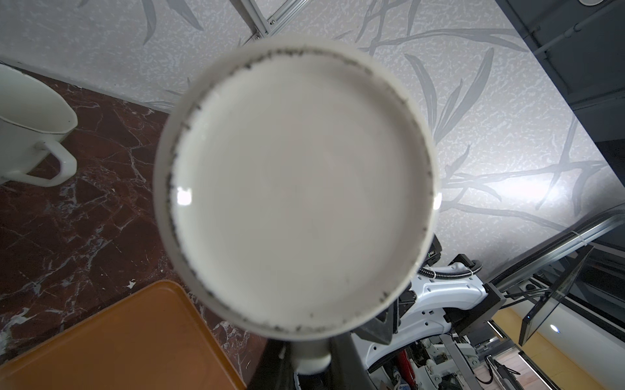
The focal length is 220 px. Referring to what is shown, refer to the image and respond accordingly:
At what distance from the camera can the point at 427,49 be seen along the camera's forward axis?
2.165 ft

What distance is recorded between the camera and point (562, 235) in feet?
2.159

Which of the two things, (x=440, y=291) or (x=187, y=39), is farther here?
(x=187, y=39)

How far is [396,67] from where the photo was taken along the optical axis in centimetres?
67.9

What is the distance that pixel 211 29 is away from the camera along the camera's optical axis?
1.975 feet

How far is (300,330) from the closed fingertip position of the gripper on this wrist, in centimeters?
3.7

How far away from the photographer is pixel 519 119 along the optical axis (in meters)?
0.641

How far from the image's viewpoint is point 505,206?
677 mm

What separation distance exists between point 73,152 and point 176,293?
278 mm

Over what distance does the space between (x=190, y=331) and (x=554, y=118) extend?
1019 mm

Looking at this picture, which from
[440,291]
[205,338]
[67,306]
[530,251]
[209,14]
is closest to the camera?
[67,306]

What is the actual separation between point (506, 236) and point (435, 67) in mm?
541

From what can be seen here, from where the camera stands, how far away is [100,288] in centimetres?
28.9

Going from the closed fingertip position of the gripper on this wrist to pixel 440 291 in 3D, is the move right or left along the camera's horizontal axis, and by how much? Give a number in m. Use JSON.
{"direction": "right", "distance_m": 0.197}

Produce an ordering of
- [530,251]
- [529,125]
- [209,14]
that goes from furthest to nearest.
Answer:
1. [530,251]
2. [529,125]
3. [209,14]

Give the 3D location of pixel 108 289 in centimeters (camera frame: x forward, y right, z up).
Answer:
(29.7, -27.5, -12.1)

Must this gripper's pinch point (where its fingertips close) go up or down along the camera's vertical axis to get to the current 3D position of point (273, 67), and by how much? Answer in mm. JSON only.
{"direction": "up", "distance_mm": 76}

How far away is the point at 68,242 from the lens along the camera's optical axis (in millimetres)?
290

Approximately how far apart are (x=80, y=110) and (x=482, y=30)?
100.4 centimetres

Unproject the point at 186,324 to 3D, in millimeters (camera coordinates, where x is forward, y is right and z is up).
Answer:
(352, -202, -196)

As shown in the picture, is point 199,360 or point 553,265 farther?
point 553,265

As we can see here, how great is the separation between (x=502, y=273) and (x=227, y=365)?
801 millimetres

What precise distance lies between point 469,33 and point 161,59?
86.4cm

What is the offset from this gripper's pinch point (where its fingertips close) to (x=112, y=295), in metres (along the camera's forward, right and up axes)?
(0.202, -0.269, -0.078)

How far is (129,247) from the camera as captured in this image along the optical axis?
35.1 centimetres

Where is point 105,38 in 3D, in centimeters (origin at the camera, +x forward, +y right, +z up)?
(45.8, -43.1, 30.5)

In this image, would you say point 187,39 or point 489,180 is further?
point 489,180
